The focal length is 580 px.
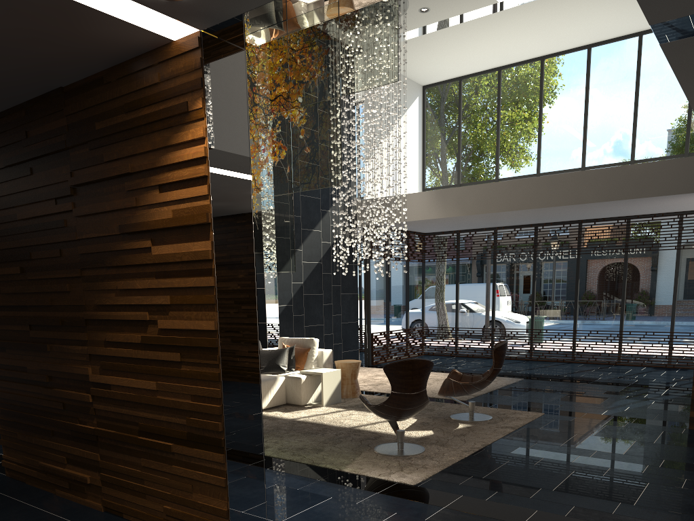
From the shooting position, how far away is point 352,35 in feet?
13.9

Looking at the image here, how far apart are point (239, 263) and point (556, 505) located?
270 cm

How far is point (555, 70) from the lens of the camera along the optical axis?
40.9ft

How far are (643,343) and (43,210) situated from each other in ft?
34.2

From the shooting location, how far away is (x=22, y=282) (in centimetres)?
445

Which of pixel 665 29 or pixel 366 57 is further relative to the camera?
pixel 366 57

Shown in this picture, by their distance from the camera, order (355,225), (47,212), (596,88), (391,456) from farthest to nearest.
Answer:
1. (596,88)
2. (355,225)
3. (391,456)
4. (47,212)

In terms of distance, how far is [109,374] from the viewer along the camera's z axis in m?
3.81

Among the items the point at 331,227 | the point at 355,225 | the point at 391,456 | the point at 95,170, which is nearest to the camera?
the point at 95,170

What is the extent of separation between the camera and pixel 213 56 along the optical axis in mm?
3328

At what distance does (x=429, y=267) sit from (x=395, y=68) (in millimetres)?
10037

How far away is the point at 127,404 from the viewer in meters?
3.69

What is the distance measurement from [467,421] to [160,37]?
192 inches

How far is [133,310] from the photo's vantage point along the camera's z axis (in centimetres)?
363

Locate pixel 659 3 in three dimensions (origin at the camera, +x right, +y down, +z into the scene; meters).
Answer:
(1.46, -1.16, 3.10)

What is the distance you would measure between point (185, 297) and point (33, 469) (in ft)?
8.07

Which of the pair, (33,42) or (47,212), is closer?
(33,42)

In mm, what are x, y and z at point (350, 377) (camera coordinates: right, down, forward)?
(49, 1640, 8229)

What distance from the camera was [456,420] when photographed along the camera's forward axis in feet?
21.6

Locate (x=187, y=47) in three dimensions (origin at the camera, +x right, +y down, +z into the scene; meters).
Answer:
(-0.81, -1.04, 3.30)

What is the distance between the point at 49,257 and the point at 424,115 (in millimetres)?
11047

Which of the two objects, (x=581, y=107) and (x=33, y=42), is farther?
(x=581, y=107)

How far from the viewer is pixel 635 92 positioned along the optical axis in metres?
11.5
